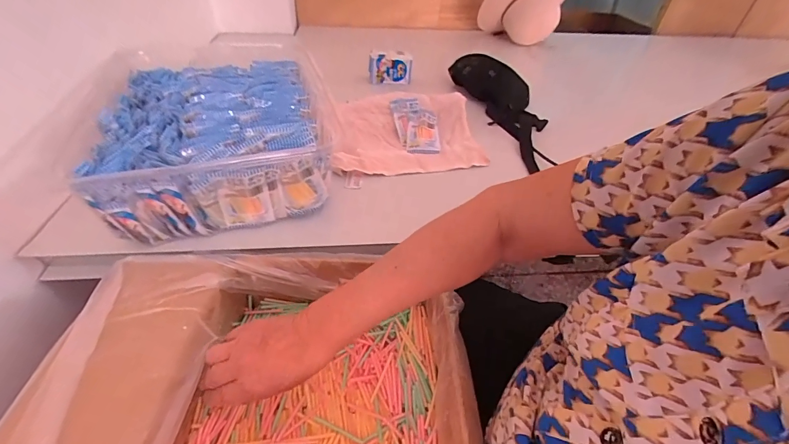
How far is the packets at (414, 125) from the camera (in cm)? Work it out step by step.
Endpoints: (414, 97), (414, 153)
Physical size ≈ 11.2 cm
Apparent size = 153 − 97 = 56 px
Focal length ≈ 360 px
Depth = focal length × physical size ÷ apparent size = 360 × 11.2 ÷ 56 = 72.0 cm
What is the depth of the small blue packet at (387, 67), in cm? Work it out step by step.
Endpoints: (368, 66), (412, 66)
Physical size ≈ 11.3 cm
Apparent size = 412 − 368 = 44 px
Depth = focal length × physical size ÷ apparent size = 360 × 11.3 ÷ 44 = 92.5 cm
